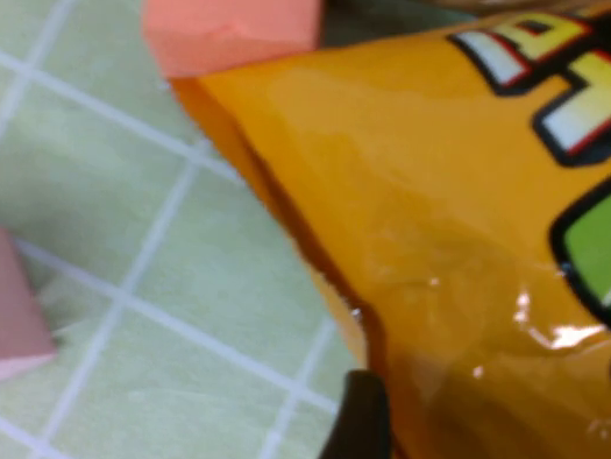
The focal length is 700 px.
Pick the farther one: the spot at <100, 308> or the spot at <591, 259>. Answer in a sentence. Answer: Comparing the spot at <591, 259> and the spot at <100, 308>, the more distant object is the spot at <100, 308>.
Let me know the depth of the bag at <485, 231>. I need it in centimeters. A rough figure will do. Answer in a sentence. Answer: From the viewpoint of this photo, the bag at <485, 231> is 12 centimeters away.
For the log: distance between the bag at <485, 231> and the spot at <106, 159> in centimeters? A rough figure will do. Answer in a sentence. Answer: The straight-line distance between the bag at <485, 231> and the spot at <106, 159> is 10 centimeters.
How far are the spot at <11, 232> and the spot at <92, 231> from each other in centimeters? A rough figure will do. Reply in plain English. Answer: Straight-line distance, the spot at <11, 232> to the spot at <92, 231>: 2 centimeters.
